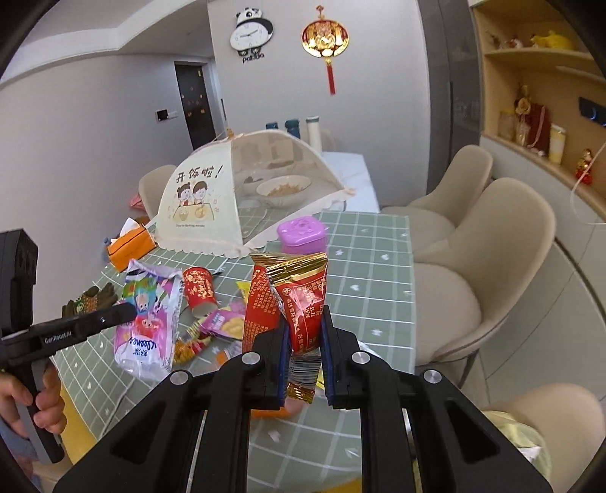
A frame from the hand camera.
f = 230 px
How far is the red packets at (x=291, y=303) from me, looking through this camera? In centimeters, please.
10.7cm
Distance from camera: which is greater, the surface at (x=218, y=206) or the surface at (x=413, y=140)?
the surface at (x=413, y=140)
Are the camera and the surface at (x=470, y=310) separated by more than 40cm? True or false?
true
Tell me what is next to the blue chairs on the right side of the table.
The chairs there are beige, not blue.
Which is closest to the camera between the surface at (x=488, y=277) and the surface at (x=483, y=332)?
the surface at (x=483, y=332)
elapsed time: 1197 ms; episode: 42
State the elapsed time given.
1197 ms
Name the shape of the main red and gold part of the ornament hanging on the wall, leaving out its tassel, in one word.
Round
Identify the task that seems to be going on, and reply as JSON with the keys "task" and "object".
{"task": "picking up a packet with a gripper", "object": "red and gold snack packet"}
